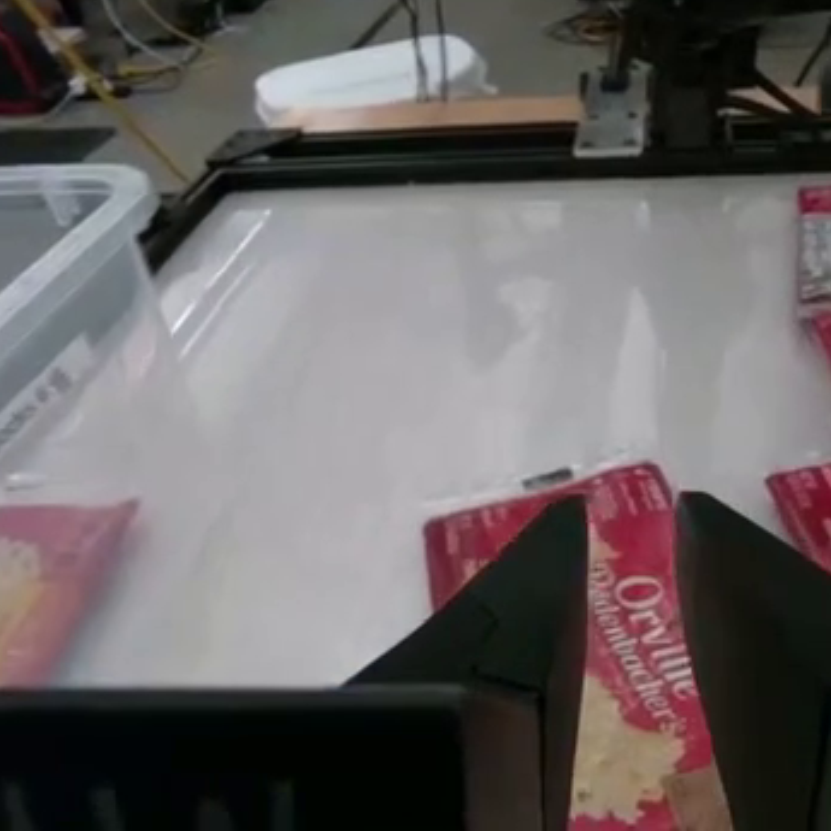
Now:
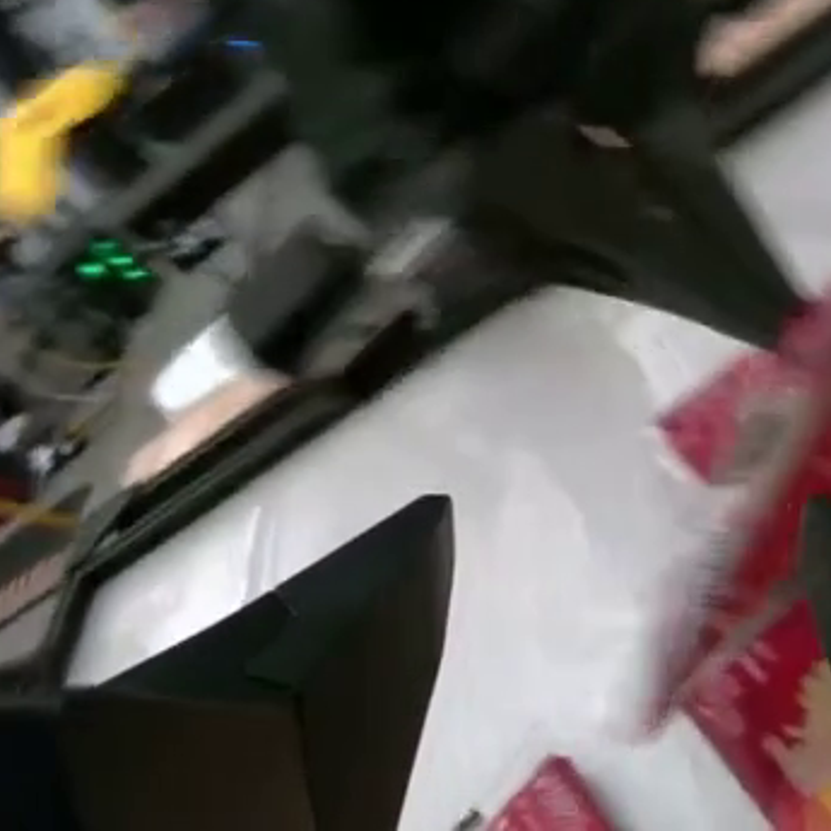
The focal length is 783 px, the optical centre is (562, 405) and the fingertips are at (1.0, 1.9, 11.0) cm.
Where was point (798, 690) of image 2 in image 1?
out of view
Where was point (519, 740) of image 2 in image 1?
[625, 444]
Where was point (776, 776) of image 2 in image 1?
[825, 540]
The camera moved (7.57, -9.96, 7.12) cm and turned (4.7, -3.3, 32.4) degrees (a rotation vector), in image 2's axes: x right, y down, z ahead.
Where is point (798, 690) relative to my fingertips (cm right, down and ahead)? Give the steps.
Match in image 1: out of view, so can't triangulate
Estimated depth ≈ 23.6 cm
Right of the camera = (x − centre x) × depth ÷ focal length = (798 − 562) × 23.6 ÷ 783 = 7.1 cm
Down from the camera = (y − centre y) × depth ÷ focal length = (690 − 405) × 23.6 ÷ 783 = 8.6 cm
Offset = (right, down, depth) − fingertips = (7.1, 8.6, 23.6) − (1.0, 1.9, 11.0) = (6.1, 6.7, 12.6) cm
Between the fingers? no
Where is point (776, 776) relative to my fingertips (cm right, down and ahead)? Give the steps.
Match in image 1: (825, 540)
Lens distortion: small
Without the rotation = (825, 540) rotated by (-4.7, 3.3, -32.4) degrees = (927, 426)
Disparity in y = 426 − 776 = -350 px
Pixels from centre = 426 − 405 = 21 px
Depth = (focal length × move down − pixels from centre × move ahead) ÷ disparity = (783 × (-9.96) − 21 × 7.12) ÷ (-350) = (-7798.68 − 149.52) ÷ (-350) = -7948.2 ÷ (-350) = 22.7 cm
Right of the camera ≈ 6.3 cm
Down from the camera ≈ 10.9 cm
Offset = (right, down, depth) − fingertips = (6.3, 10.9, 22.7) − (1.0, 1.9, 11.0) = (5.3, 9.0, 11.7) cm
Between the fingers? no
